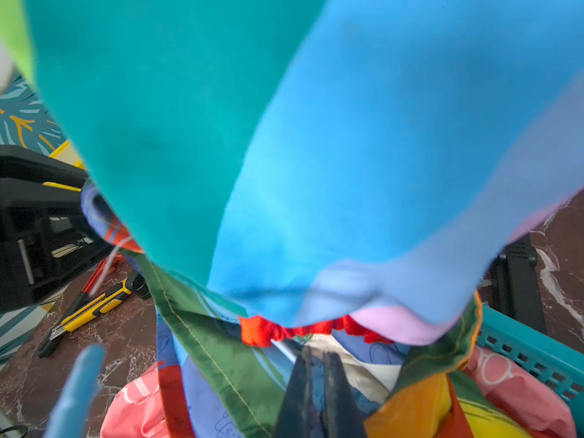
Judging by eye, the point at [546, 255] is 11.9 in from the camera.
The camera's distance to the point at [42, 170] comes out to 7.1 in.
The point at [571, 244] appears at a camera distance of 11.7 in.
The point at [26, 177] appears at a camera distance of 7.0 in.
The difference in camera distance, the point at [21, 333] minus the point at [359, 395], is 20.5 in.
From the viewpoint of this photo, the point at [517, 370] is 7.6 in away.
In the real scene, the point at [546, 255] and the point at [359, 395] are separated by 13.2 in, point to point.
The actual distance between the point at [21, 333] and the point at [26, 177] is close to 25.7 in.
